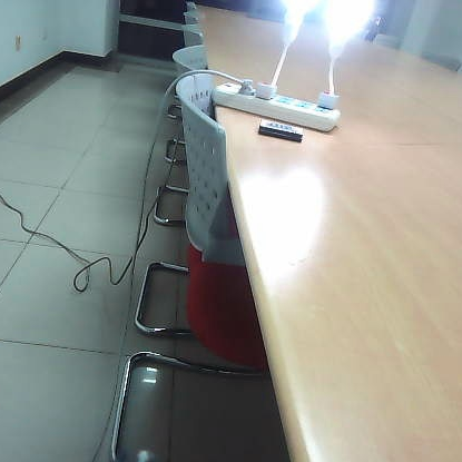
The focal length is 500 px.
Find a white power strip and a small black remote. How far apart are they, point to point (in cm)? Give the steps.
White power strip: at (278, 102), depth ≈ 106.4 cm
Small black remote: at (281, 133), depth ≈ 94.8 cm
Difference across the image ≈ 9.6 cm
Depth difference = 106.4 - 94.8 = 11.6 cm
Distance = sqrt(difference across the image^2 + depth difference^2) = sqrt(9.6^2 + 11.6^2) = 15.1 cm
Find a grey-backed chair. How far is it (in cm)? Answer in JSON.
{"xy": [208, 184], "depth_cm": 77.9}
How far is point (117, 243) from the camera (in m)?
2.046
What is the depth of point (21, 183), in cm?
244.9
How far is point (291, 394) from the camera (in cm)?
32.9
